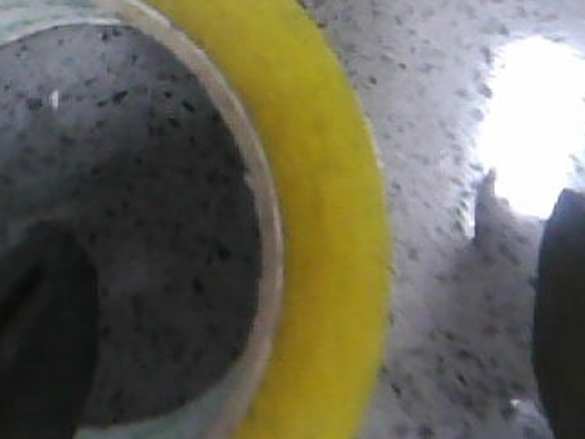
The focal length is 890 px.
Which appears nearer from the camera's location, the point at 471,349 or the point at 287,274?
the point at 287,274

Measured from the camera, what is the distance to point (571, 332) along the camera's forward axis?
10.9 centimetres

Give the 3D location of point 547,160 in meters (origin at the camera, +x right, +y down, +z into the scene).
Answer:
(0.048, -0.011, 0.164)

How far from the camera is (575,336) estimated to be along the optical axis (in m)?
0.11

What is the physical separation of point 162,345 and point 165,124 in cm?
4.2

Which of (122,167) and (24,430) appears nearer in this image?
(24,430)

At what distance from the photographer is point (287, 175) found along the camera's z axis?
0.396ft

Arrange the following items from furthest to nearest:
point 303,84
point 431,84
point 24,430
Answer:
1. point 431,84
2. point 303,84
3. point 24,430

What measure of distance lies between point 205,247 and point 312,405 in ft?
0.19

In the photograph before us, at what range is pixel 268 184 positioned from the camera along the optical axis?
0.399 feet

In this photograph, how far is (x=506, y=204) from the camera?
0.17m

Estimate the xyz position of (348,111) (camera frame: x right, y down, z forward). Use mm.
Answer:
(8, -15, 122)

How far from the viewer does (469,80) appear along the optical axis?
165 mm

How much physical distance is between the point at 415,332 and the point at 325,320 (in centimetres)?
5.2

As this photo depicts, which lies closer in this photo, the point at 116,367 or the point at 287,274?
the point at 287,274

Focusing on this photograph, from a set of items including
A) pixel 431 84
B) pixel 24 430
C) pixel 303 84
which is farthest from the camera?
pixel 431 84

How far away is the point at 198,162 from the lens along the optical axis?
0.17m

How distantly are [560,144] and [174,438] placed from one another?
8.5cm

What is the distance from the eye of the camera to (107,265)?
0.575 feet

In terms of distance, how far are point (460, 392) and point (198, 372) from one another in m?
0.05

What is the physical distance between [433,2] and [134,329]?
8.4cm

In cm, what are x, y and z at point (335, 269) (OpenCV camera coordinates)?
(0.6, 0.7, 12.1)

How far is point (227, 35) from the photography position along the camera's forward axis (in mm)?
121
